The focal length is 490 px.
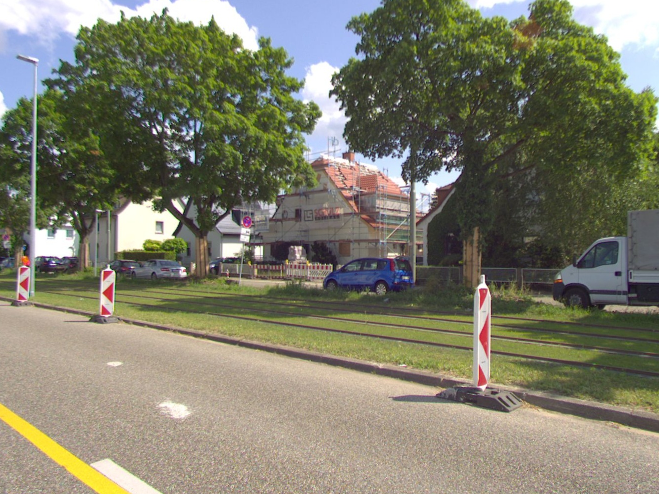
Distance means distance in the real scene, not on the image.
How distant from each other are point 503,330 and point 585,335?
1.58m

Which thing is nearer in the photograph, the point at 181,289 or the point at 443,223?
the point at 181,289

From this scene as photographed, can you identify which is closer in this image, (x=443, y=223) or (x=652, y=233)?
(x=652, y=233)

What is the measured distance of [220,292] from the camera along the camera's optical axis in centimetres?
2239

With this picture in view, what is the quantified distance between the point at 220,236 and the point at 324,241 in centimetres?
1465

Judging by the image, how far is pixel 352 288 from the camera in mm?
19745

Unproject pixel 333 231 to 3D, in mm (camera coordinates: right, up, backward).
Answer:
(346, 1233, -39653)

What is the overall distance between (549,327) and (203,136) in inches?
705

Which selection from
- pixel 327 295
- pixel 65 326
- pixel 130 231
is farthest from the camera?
pixel 130 231

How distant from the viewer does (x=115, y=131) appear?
2487cm

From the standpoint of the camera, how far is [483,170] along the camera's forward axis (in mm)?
16445

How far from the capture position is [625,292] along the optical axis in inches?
510

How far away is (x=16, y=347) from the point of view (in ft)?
26.8

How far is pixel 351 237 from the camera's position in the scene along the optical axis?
126ft

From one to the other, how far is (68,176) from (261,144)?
2447 cm

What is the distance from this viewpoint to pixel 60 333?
32.2 ft

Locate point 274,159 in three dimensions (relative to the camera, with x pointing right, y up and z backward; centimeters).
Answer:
(-285, 441, -2580)

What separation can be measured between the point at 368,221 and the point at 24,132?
25.2 m

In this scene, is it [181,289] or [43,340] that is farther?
[181,289]

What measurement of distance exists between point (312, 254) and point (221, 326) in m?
30.8

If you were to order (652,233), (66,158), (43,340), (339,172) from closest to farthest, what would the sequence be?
1. (43,340)
2. (652,233)
3. (66,158)
4. (339,172)

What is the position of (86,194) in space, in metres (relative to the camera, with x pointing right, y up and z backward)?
(-18.26, 3.85, -38.23)

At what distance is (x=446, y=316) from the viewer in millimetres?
12904
